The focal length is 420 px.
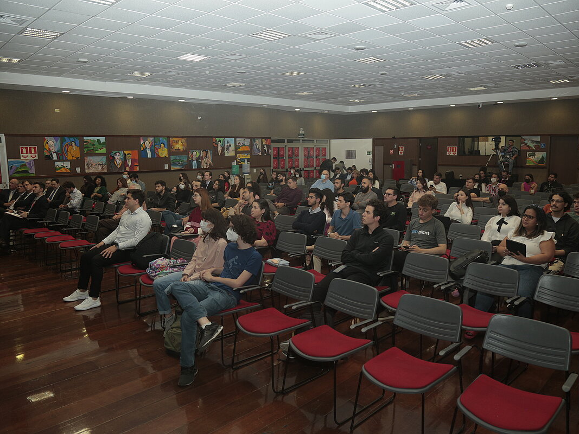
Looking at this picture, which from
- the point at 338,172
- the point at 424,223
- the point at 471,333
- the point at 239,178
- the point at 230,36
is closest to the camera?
the point at 471,333

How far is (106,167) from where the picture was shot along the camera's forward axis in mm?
13379

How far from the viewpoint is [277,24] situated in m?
6.49

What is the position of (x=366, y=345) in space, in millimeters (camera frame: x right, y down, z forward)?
(592, 991, 3198)

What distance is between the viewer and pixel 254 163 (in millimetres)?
17722

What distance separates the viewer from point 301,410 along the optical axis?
329cm

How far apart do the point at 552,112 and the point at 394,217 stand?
481 inches

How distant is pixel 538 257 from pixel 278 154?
15172mm

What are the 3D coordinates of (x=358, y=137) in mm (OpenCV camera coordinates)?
(3466, -3967, 20759)

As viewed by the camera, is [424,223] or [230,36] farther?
[230,36]

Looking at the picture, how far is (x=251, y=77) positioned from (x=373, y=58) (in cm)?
362

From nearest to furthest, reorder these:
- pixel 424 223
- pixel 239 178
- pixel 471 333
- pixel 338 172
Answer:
pixel 471 333 < pixel 424 223 < pixel 239 178 < pixel 338 172

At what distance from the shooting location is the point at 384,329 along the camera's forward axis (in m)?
4.75

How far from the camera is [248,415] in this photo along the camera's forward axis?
325 centimetres

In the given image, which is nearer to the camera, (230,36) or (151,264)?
(151,264)

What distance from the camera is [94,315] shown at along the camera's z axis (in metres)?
5.31

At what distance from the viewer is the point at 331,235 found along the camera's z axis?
6.14m

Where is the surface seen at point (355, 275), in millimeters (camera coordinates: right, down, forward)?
(723, 643, 4545)

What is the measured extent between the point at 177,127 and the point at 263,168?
416 centimetres

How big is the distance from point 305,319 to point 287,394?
660 millimetres

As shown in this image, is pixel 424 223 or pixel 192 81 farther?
pixel 192 81

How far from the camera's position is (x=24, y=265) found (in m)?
7.70

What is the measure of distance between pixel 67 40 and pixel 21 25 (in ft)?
2.98
